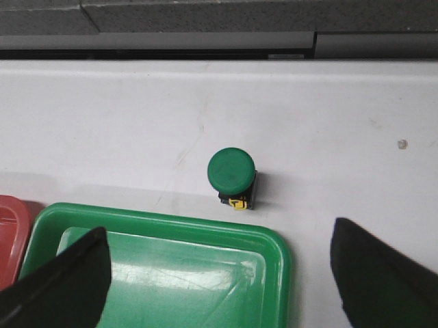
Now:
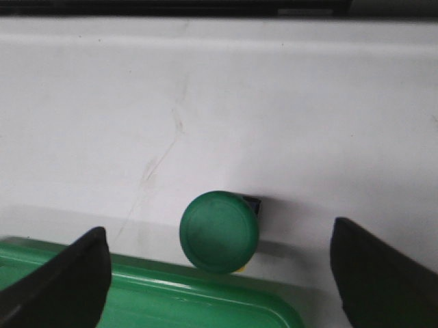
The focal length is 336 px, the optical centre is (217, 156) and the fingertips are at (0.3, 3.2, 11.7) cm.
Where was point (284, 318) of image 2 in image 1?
[274, 240]
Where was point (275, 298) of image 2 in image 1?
[268, 228]
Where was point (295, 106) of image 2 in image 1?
[281, 114]
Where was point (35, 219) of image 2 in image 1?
[98, 193]
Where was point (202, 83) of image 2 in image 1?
[217, 101]
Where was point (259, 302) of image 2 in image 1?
[256, 230]
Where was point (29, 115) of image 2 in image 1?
[96, 123]
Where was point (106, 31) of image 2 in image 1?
[153, 69]
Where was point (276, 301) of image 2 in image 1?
[268, 230]
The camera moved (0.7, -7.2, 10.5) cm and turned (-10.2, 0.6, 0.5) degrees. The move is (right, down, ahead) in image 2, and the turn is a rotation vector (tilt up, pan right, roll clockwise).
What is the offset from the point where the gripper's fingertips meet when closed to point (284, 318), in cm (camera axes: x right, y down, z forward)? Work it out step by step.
Same point in image 1: (274, 240)
Lens distortion: small
Without the rotation = (274, 240) rotated by (10.2, -0.6, -0.5) degrees = (269, 178)
Disparity in y = 178 - 318 = -140 px
Pixels from centre = 178 - 156 = 22 px
Depth = (focal length * move down - pixels from centre * move ahead) / disparity = (336 * (-7.2) - 22 * 10.5) / (-140) = (-2419.2 - 231) / (-140) = -2650.2 / (-140) = 18.9 cm
Right of the camera = (x - centre x) * depth / focal length = (284 - 217) * 18.9 / 336 = 3.8 cm
Down from the camera = (y - centre y) * depth / focal length = (318 - 156) * 18.9 / 336 = 9.1 cm
From the fingertips = (right, down, depth) - fingertips = (3.8, 9.1, 18.9) - (0.3, 3.2, 11.7) = (3.5, 5.9, 7.2) cm
Is that point where the fingertips would close? no
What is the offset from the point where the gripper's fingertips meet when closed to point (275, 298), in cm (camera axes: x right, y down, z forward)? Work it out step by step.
Same point in image 1: (268, 228)
Lens distortion: small
Without the rotation = (268, 228) rotated by (10.2, -0.6, -0.5) degrees = (264, 167)
Disparity in y = 167 - 298 = -131 px
Pixels from centre = 167 - 156 = 11 px
Depth = (focal length * move down - pixels from centre * move ahead) / disparity = (336 * (-7.2) - 11 * 10.5) / (-131) = (-2419.2 - 115.5) / (-131) = -2534.7 / (-131) = 19.3 cm
Right of the camera = (x - centre x) * depth / focal length = (275 - 217) * 19.3 / 336 = 3.3 cm
Down from the camera = (y - centre y) * depth / focal length = (298 - 156) * 19.3 / 336 = 8.2 cm
From the fingertips = (right, down, depth) - fingertips = (3.3, 8.2, 19.3) - (0.3, 3.2, 11.7) = (3.0, 5.0, 7.6) cm
Is that point where the fingertips would close? no
